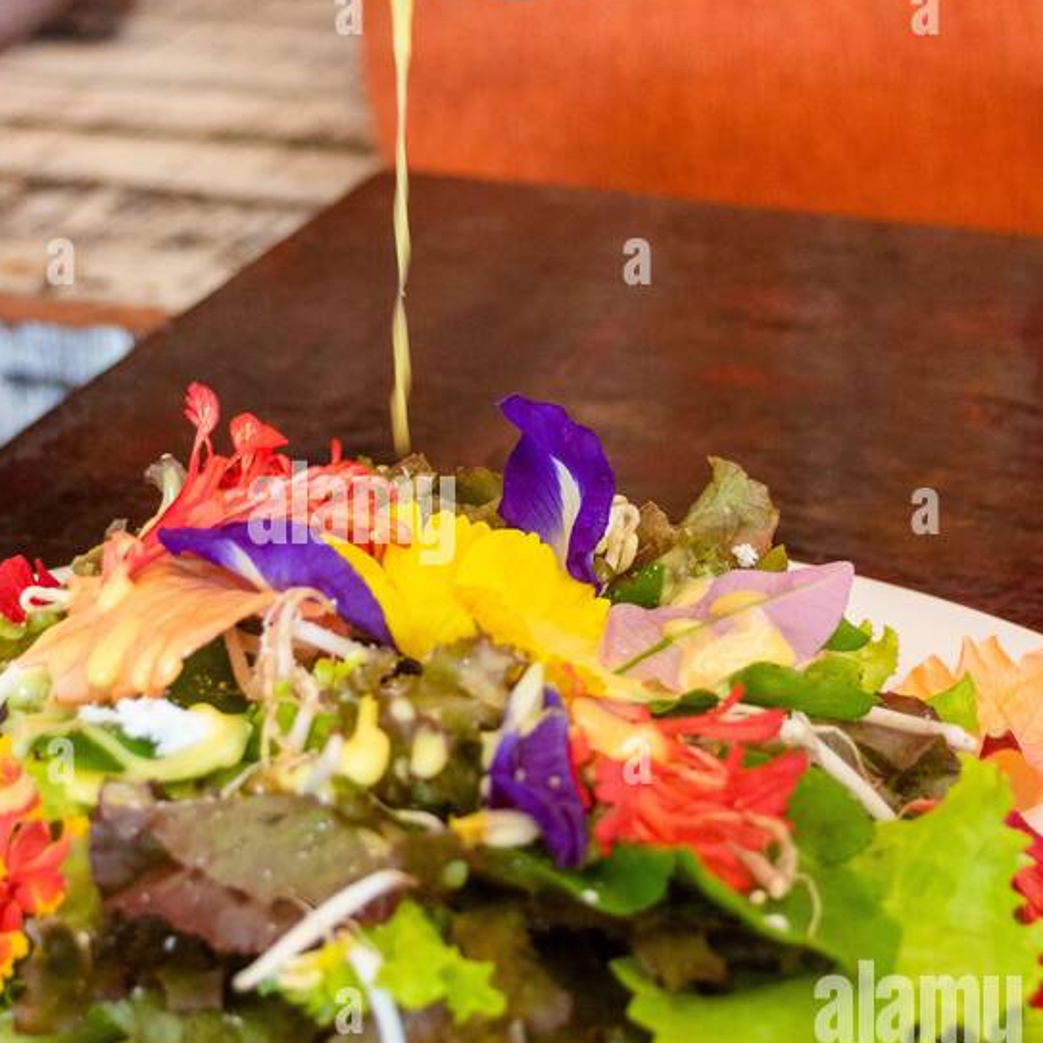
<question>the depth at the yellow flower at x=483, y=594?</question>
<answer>60.4 cm</answer>
